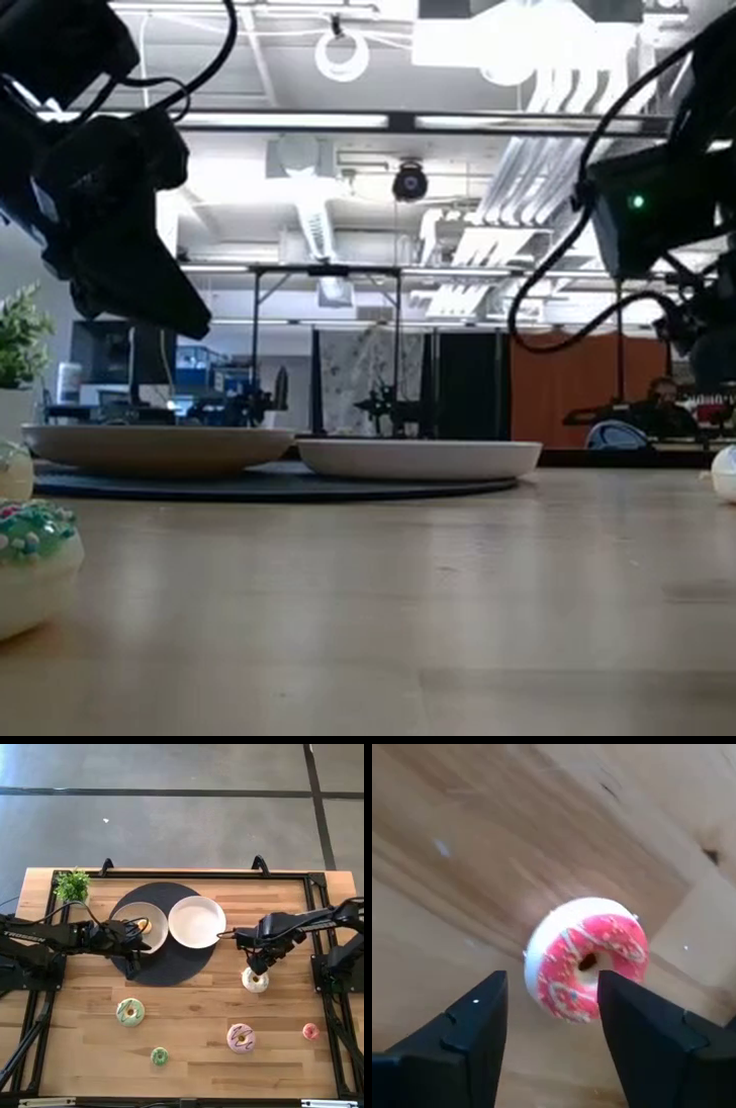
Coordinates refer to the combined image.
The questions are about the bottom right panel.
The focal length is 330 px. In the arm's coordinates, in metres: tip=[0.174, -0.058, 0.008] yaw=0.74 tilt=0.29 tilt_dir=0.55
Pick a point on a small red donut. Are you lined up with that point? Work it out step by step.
Small red donut: at (587, 971)
Going straight down, the gripper lands at: (554, 975)
Gap right in the picture ≈ 0.016 m
Gap up in the picture ≈ -0.006 m
Picture right, in the arm's axes = (cos(yaw), sin(yaw)) = (cos(0.74), sin(0.74)) = (0.738, 0.674)
Picture up, in the arm's axes = (-sin(yaw), cos(yaw)) = (-0.674, 0.738)
Move = gap right × picture right + gap up × picture up = 0.016 × (0.738, 0.674) + (-0.006) × (-0.674, 0.738) = (0.016, 0.006) m
New position = tip + move = (0.174, -0.058) + (0.016, 0.006) = (0.190, -0.052) m
Length of the move = √(0.016² + 0.006²) = 0.017 m
Lined up (within 0.02 m)? 0.017 < 0.02, so yes
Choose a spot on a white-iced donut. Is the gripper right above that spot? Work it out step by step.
White-iced donut: at (546, 940)
Going straight down, the gripper lands at: (554, 975)
Gap right in the picture ≈ -0.002 m
Gap up in the picture ≈ 0.010 m
Picture right, in the arm's axes = (cos(yaw), sin(yaw)) = (cos(0.74), sin(0.74)) = (0.738, 0.674)
Picture up, in the arm's axes = (-sin(yaw), cos(yaw)) = (-0.674, 0.738)
Move = gap right × picture right + gap up × picture up = -0.002 × (0.738, 0.674) + 0.010 × (-0.674, 0.738) = (-0.008, 0.006) m
New position = tip + move = (0.174, -0.058) + (-0.008, 0.006) = (0.166, -0.052) m
Length of the move = √((-0.008)² + 0.006²) = 0.010 m
Lined up (within 0.02 m)? 0.010 < 0.02, so yes
